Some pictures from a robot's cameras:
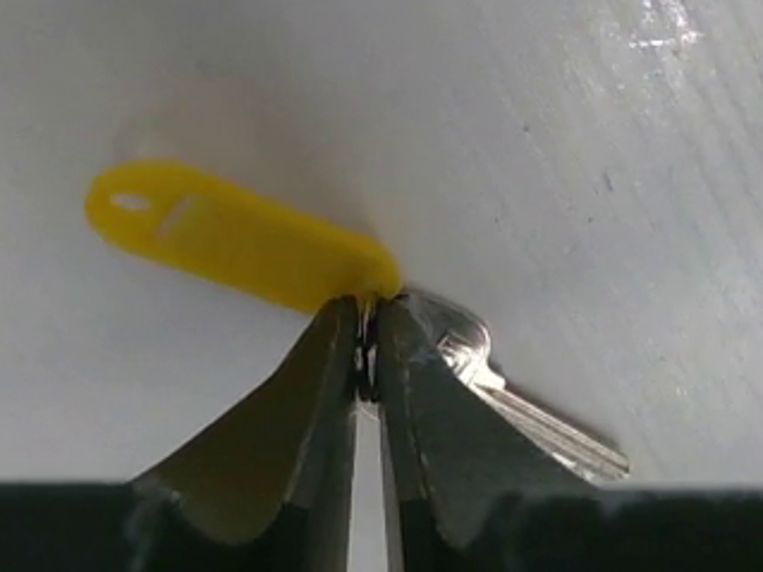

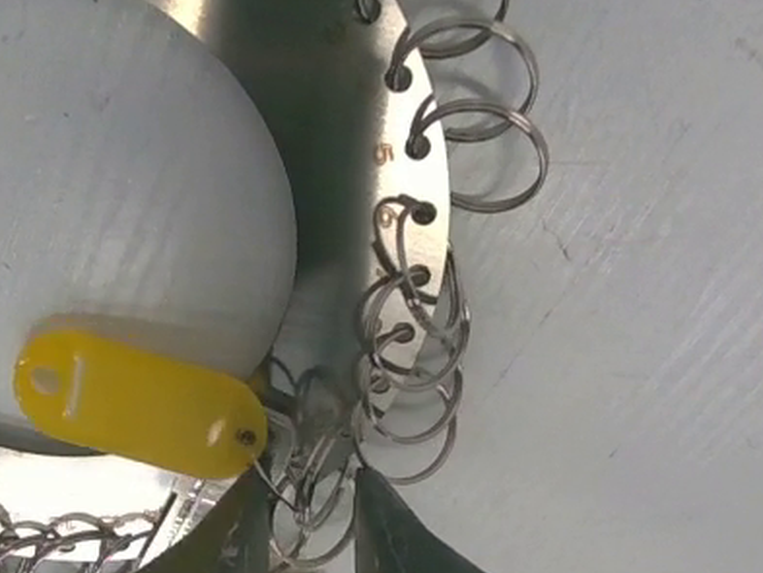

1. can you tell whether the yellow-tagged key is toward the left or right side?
left
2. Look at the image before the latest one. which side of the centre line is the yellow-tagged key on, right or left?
left
